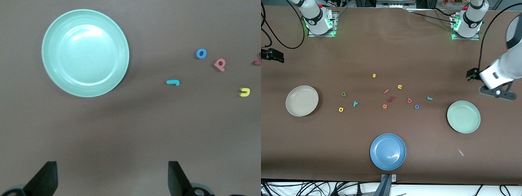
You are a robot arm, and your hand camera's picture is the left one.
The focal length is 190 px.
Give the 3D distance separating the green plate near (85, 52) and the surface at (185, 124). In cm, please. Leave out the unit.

32.5

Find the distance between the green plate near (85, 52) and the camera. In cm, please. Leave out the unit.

43.9

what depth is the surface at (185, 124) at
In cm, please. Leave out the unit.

52.2

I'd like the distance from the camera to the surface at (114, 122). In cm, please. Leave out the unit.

50.3

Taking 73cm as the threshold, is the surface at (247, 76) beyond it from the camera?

No

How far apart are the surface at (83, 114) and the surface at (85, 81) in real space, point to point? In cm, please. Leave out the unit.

8.9

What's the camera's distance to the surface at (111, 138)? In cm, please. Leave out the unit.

51.7

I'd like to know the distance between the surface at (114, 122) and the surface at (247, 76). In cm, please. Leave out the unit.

36.9

